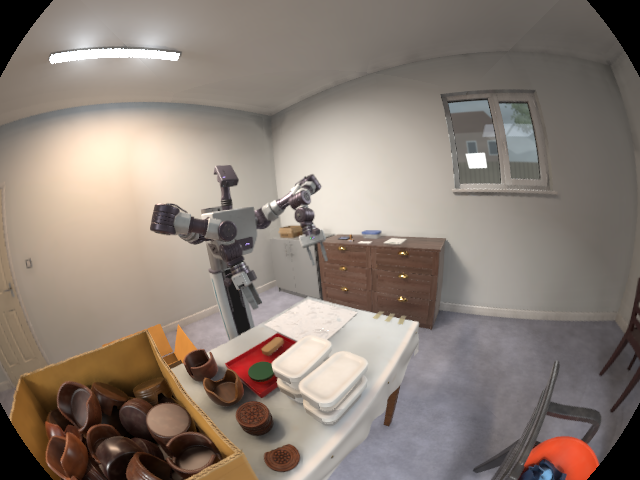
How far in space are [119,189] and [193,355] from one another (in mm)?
2075

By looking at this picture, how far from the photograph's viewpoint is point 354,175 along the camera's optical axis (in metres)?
2.381

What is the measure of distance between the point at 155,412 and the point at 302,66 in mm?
2606

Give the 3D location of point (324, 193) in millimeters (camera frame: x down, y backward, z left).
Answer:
(-589, -2698, -57)

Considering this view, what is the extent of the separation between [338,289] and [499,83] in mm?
2757

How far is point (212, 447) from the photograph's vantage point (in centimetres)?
21.9

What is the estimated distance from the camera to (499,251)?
61.10 inches

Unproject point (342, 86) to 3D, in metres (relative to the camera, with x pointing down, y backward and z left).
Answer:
(-1.871, -2.168, -0.274)

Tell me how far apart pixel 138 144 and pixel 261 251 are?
2.200 meters

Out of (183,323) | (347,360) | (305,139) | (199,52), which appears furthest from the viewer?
(305,139)

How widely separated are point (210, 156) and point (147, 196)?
3.073ft

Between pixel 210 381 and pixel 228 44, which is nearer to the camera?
pixel 210 381

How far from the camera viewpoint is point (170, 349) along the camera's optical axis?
2.911 ft

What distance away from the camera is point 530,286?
1359 millimetres

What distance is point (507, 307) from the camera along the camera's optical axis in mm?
1540

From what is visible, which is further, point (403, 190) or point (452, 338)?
point (403, 190)

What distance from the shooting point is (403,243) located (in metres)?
1.877

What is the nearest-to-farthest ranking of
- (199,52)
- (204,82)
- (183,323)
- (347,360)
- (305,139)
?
(347,360) < (199,52) < (204,82) < (183,323) < (305,139)

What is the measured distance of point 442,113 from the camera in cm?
160.6

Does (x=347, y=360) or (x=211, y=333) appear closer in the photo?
(x=347, y=360)

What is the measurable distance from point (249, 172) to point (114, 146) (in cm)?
185.3

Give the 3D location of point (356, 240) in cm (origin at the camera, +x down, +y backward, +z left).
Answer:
(0.5, -221.4, -37.7)

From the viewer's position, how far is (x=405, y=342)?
0.668 m
